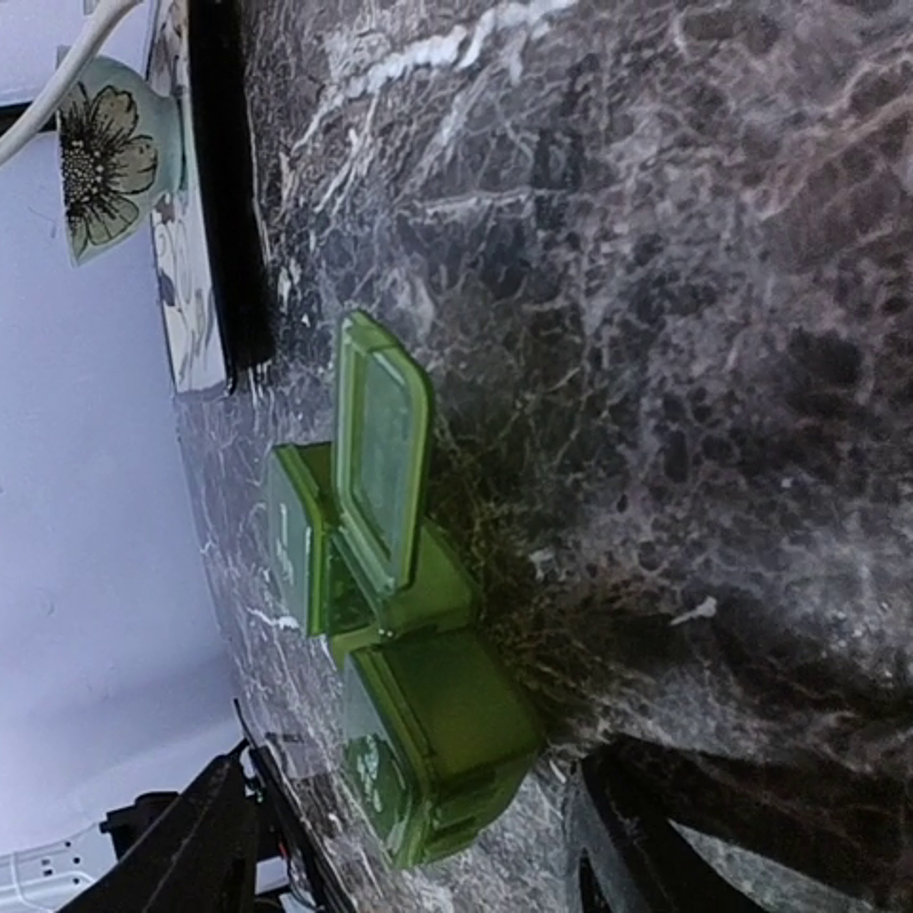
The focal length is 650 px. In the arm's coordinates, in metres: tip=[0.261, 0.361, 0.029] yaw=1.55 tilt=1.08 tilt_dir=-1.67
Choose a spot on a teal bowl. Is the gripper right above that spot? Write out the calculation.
Teal bowl: pixel (116, 128)
Where the gripper would land: (412, 788)
Offset right in the picture ≈ -0.258 m
Offset up in the picture ≈ 0.134 m
Picture right, in the arm's axes = (cos(yaw), sin(yaw)) = (cos(1.55), sin(1.55)) = (0.021, 1.000)
Picture up, in the arm's axes = (-sin(yaw), cos(yaw)) = (-1.000, 0.021)
Move = offset right × picture right + offset up × picture up = -0.258 × (0.021, 1.000) + 0.134 × (-1.000, 0.021) = (-0.139, -0.255) m
New position = tip + move = (0.261, 0.361) + (-0.139, -0.255) = (0.122, 0.106) m
Distance to move = √((-0.139)² + (-0.255)²) = 0.290 m
Lined up (within 0.02 m)? 0.290 ≥ 0.02, so no
